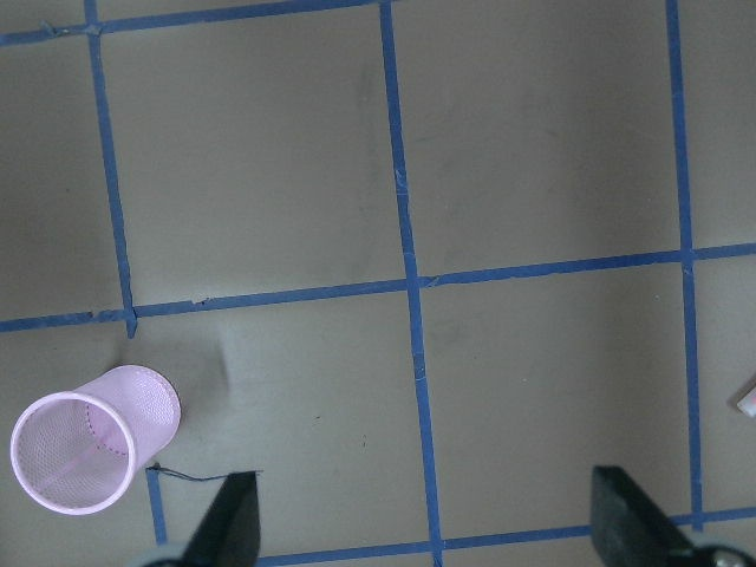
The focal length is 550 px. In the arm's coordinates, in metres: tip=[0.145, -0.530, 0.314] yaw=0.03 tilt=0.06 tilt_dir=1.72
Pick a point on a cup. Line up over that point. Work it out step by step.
Cup: at (83, 436)
Going straight down, the gripper lands at: (398, 338)
Error right in the image: about -0.263 m
Error up in the image: about -0.074 m
Image right, in the arm's axes = (cos(yaw), sin(yaw)) = (cos(0.03), sin(0.03)) = (1.000, 0.030)
Image up, in the arm's axes = (-sin(yaw), cos(yaw)) = (-0.030, 1.000)
Move = error right * image right + error up * image up = -0.263 * (1.000, 0.030) + (-0.074) * (-0.030, 1.000) = (-0.261, -0.082) m
Target = tip + move = (0.145, -0.530) + (-0.261, -0.082) = (-0.116, -0.612) m
Distance to move = sqrt((-0.261)^2 + (-0.082)^2) = 0.274 m
Lined up before moving (within 0.02 m)? 0.274 >= 0.02, so no
